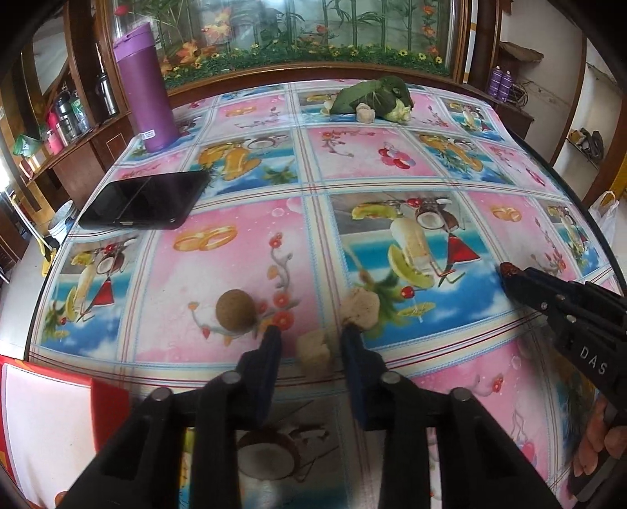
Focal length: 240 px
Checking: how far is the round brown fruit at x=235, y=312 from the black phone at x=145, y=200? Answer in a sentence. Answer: The black phone at x=145, y=200 lies at a distance from the round brown fruit at x=235, y=312 of about 6.6 inches.
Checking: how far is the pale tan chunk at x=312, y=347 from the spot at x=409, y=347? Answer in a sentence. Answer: The spot at x=409, y=347 lies at a distance from the pale tan chunk at x=312, y=347 of about 2.2 inches.
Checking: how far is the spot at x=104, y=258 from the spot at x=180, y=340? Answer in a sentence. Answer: The spot at x=180, y=340 lies at a distance from the spot at x=104, y=258 of about 5.4 inches.
